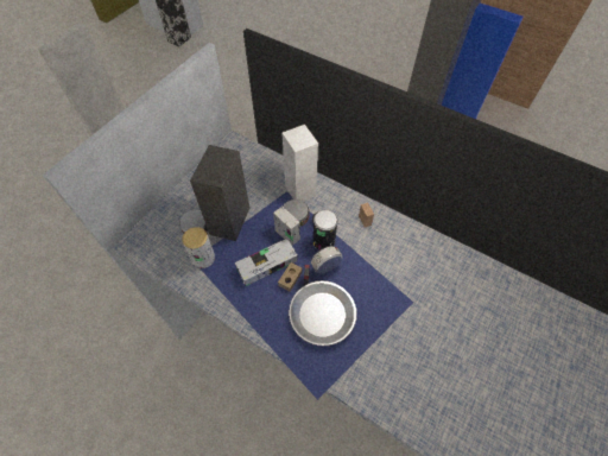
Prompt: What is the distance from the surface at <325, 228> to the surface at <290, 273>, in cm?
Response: approx. 16.7 centimeters

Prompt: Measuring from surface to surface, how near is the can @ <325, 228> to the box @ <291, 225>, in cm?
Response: approx. 3.8 centimeters

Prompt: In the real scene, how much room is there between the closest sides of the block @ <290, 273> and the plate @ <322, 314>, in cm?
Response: approx. 2.2 centimeters

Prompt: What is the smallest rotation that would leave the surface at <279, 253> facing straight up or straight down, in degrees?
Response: approx. 0°

